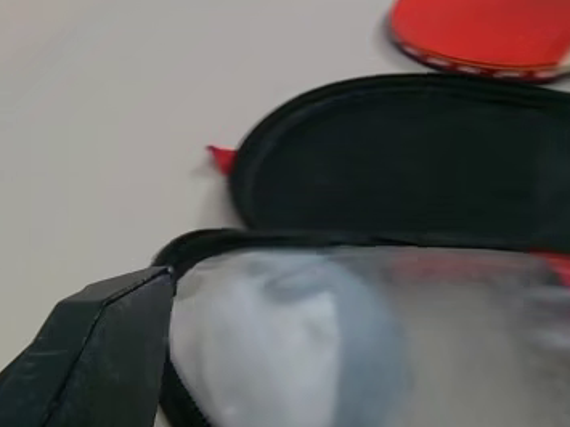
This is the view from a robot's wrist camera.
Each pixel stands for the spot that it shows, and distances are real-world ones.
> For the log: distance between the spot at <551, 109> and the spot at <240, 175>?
Somewhere around 17.0 cm.
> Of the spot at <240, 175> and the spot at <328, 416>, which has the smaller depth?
The spot at <328, 416>, it seems.
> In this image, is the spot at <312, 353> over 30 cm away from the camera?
nope
